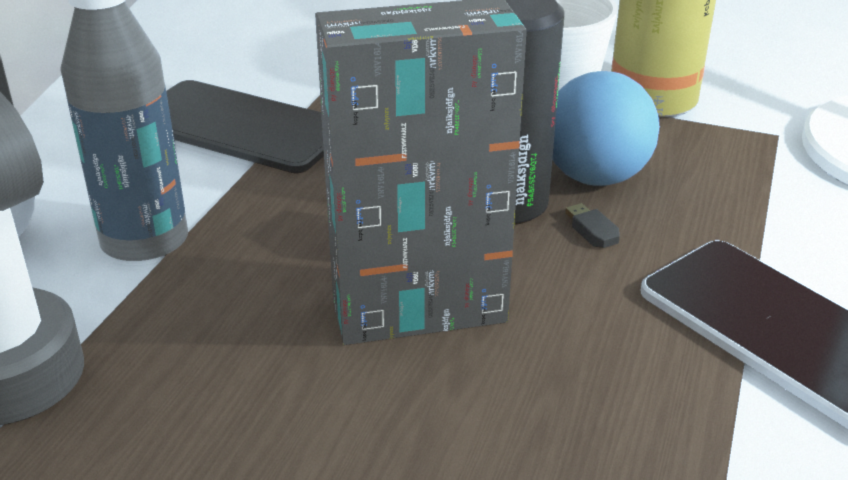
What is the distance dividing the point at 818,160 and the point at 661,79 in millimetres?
119

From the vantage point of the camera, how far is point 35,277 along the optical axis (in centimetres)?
58.9

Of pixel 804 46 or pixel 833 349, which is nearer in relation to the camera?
pixel 833 349

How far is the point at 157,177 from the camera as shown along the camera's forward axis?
0.577 metres

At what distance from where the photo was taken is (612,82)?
24.79 inches

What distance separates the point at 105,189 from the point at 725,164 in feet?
1.309

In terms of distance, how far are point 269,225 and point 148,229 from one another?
0.247ft

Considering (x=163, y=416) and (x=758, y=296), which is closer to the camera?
(x=163, y=416)

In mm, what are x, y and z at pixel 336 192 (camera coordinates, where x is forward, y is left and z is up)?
(483, 41, 22)

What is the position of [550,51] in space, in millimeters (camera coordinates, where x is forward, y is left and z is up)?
(567, -70, 104)

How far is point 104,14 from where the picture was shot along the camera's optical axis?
0.527 metres

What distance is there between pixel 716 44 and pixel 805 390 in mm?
425

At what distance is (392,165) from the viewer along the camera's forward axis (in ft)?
1.580

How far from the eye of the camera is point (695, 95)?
73.9 cm

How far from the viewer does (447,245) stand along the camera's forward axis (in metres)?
0.515

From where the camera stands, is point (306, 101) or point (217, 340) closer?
point (217, 340)

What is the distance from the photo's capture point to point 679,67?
0.715 metres
